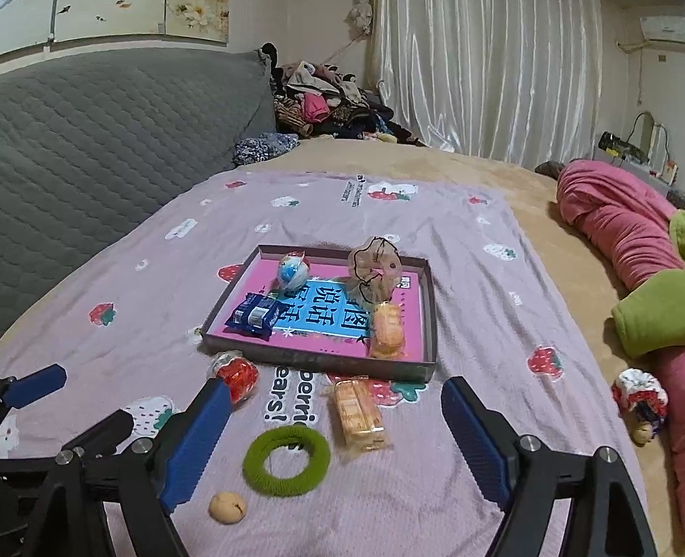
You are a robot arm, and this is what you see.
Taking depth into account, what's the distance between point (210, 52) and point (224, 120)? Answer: 46.0 centimetres.
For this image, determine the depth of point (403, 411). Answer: 31.2 centimetres.
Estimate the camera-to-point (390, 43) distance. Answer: 196.9 centimetres.
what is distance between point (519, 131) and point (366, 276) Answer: 266.4 centimetres.
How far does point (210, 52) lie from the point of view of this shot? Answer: 111.5 centimetres.
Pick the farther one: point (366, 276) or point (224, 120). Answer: Point (224, 120).
